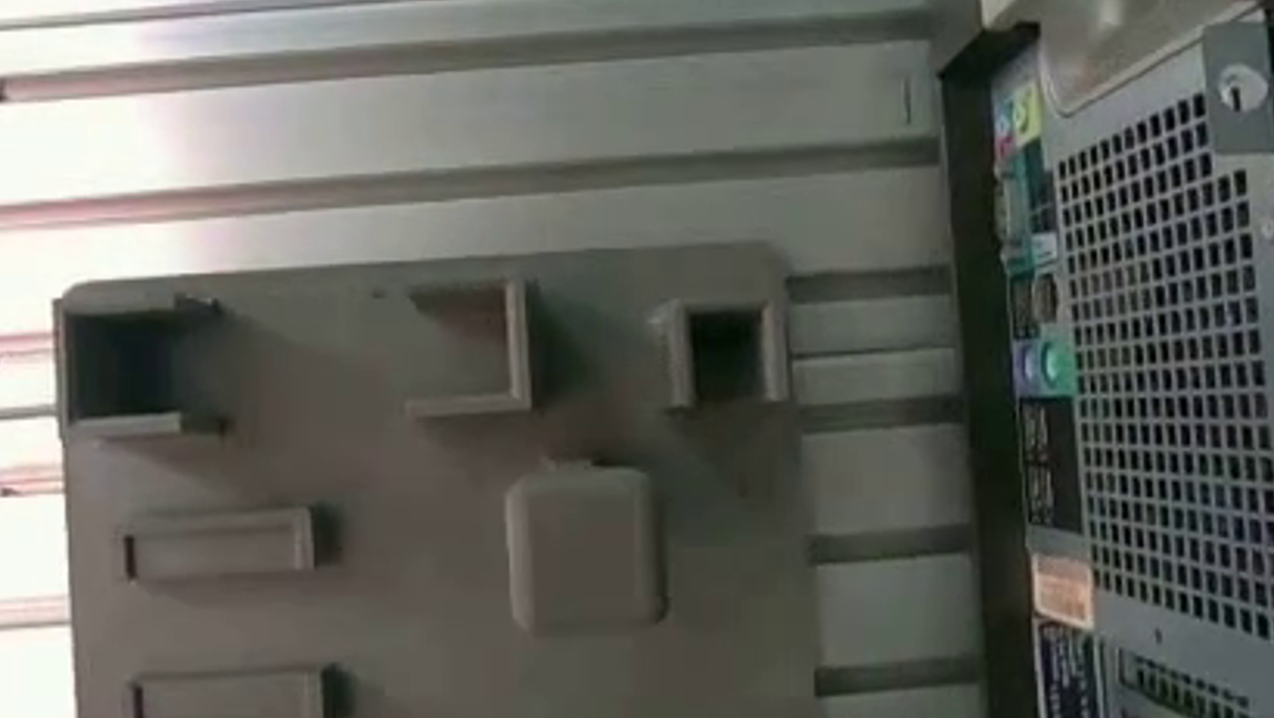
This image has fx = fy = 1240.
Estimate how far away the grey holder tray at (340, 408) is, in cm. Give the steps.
Real size ≈ 21.9 cm
Edge pixels: (75, 635), (820, 593)
Size in the image = √((820 − 75)² + (635 − 593)²) = 746 px
Depth = focal length × real size ÷ size in the image = 1240 × 21.9 ÷ 746 = 36.4 cm
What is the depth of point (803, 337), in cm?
37.4
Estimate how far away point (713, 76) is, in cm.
37.6
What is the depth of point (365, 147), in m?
0.37
